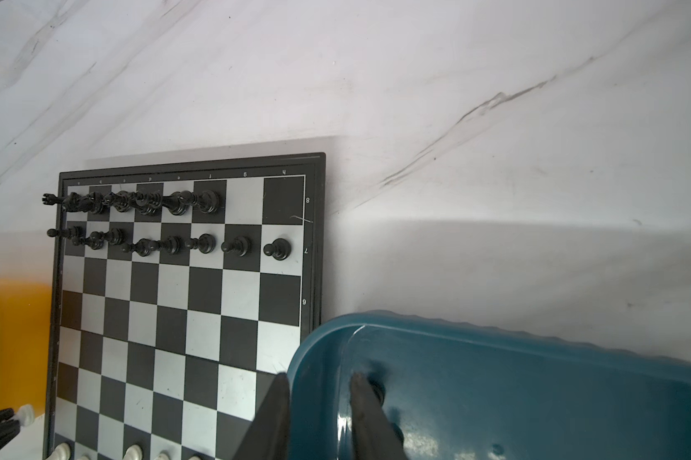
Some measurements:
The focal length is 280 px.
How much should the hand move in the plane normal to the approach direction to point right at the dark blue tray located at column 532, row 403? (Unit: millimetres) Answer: Shift 134 mm to the right and 78 mm down.
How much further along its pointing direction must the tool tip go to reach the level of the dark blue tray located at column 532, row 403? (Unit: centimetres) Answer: 4 cm along the approach axis.
